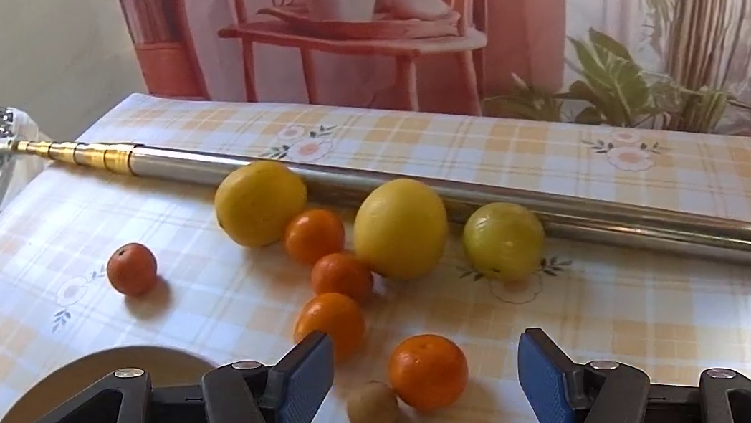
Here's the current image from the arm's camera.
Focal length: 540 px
If a laser pointer held at the yellow-green round fruit seen at (x=504, y=239) put its dot on the brown fruit seen at (x=130, y=268), in which direction across the image was it shining, right or left?
Answer: Left
Suppose the picture is reflected across a vertical line. Would the brown fruit seen at (x=130, y=268) then sit to the left or right of the yellow-green round fruit seen at (x=504, y=239)?
Answer: Right
